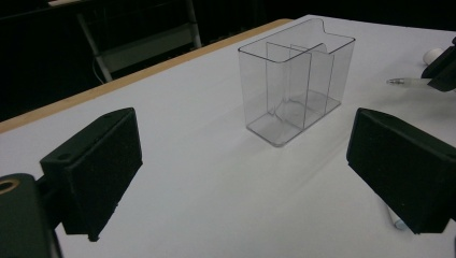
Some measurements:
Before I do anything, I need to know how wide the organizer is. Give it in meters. 0.134 meters
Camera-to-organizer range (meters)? 0.211 meters
